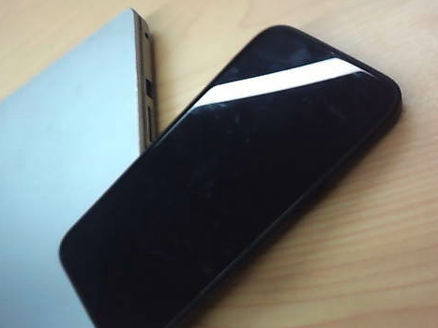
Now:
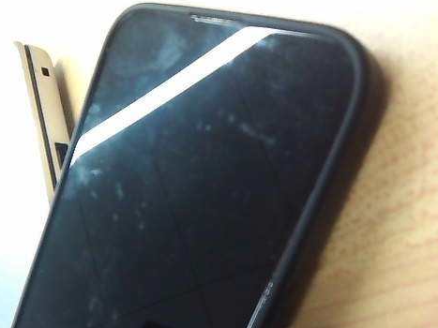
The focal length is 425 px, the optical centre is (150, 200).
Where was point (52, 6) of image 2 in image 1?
out of view
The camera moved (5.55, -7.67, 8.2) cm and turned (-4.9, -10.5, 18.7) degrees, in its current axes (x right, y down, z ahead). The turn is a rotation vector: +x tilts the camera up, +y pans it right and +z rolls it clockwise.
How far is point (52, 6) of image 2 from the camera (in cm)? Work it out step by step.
Match in image 1: out of view, so can't triangulate
Depth ≈ 20.1 cm
